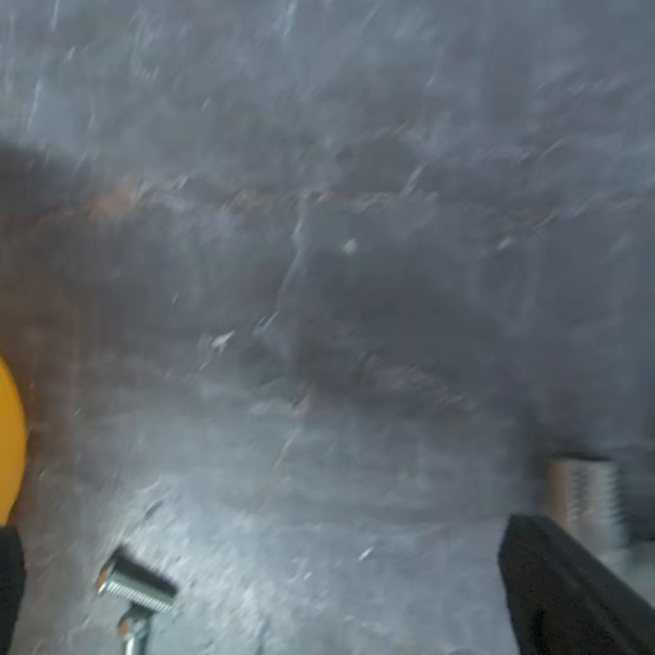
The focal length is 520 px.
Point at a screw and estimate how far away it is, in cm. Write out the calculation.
Location: (118, 582)
Endpoints: (100, 573), (175, 595)
Size in the image = sqrt((175 - 100)^2 + (595 - 573)^2) = 78 px
Physical size: about 2.5 cm
Depth = focal length * physical size / size in the image = 520 * 2.5 / 78 = 16.7 cm
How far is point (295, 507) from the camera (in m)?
0.161
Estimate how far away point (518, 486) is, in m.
0.153
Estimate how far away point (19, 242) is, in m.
0.175
